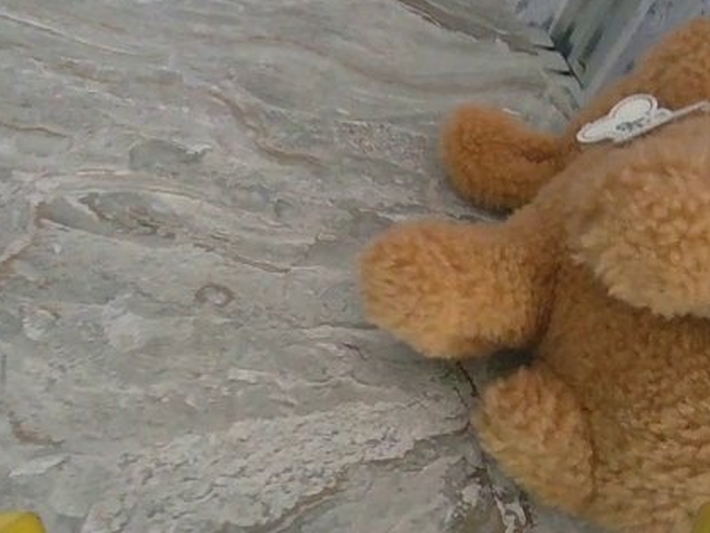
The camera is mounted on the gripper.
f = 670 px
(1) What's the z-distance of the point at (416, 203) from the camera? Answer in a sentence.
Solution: From the lens, the point at (416, 203) is about 12.7 in away.
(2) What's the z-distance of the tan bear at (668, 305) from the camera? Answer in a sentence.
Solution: From the lens, the tan bear at (668, 305) is about 7.0 in away.
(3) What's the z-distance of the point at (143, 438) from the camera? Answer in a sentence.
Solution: From the lens, the point at (143, 438) is about 8.4 in away.
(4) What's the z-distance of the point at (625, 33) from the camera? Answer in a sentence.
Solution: From the lens, the point at (625, 33) is about 18.6 in away.
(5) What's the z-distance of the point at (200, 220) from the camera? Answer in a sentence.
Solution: From the lens, the point at (200, 220) is about 11.0 in away.
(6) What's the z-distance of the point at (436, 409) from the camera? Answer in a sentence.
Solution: From the lens, the point at (436, 409) is about 9.9 in away.
